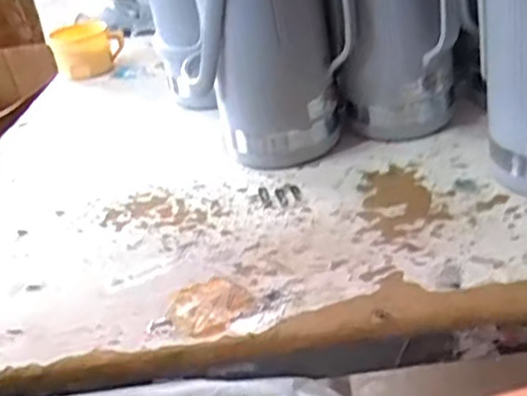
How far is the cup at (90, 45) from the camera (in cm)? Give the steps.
Opposite edges: (48, 44), (124, 44)
Actual size ≈ 13.9 cm
Size in the image = 124 - 48 = 76 px
Focal length ≈ 660 px
Depth = focal length · actual size / size in the image = 660 · 13.9 / 76 = 120.7 cm
